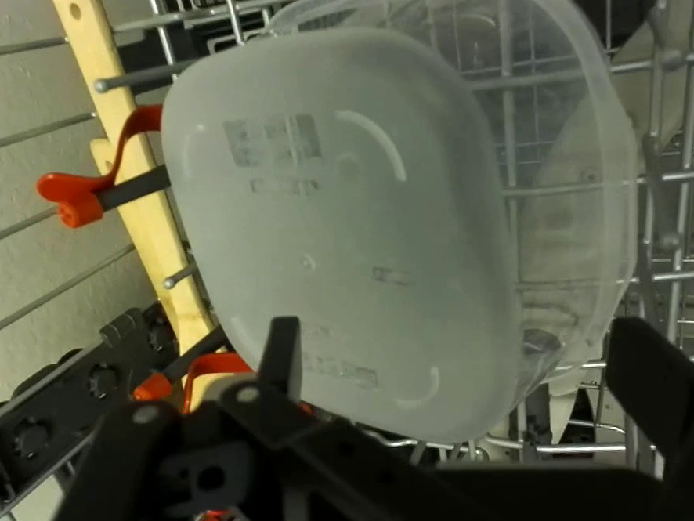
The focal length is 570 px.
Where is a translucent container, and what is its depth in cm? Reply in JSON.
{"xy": [404, 177], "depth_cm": 15.9}
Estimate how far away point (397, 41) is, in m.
0.150
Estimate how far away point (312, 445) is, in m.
0.092
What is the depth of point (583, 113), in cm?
18.8
